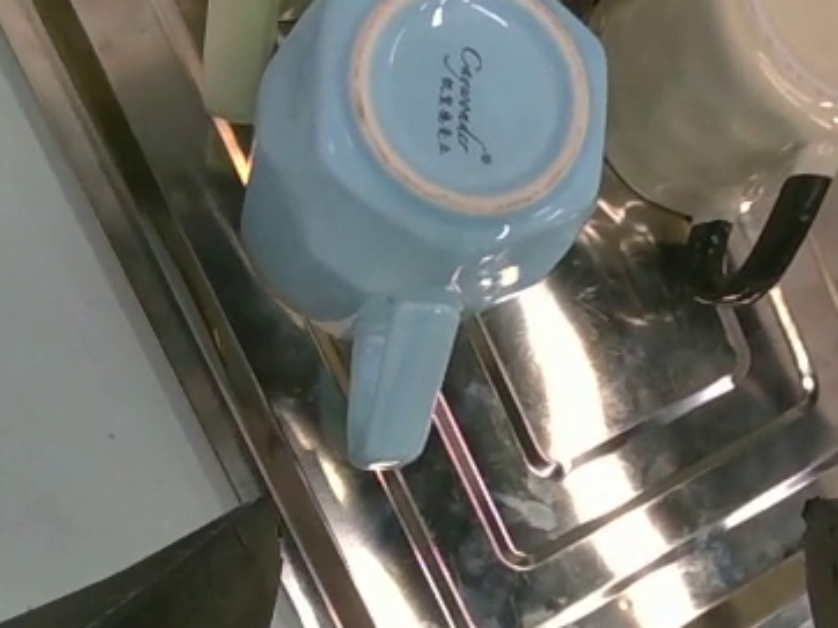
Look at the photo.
In the camera view, does sliding the handle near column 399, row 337 toward the cream mug near column 785, row 33 mean moving it left or right?
right

Reading the image from left to right, which do you come to first, the blue mug near column 427, row 179 or the cream mug near column 785, row 33?
the blue mug

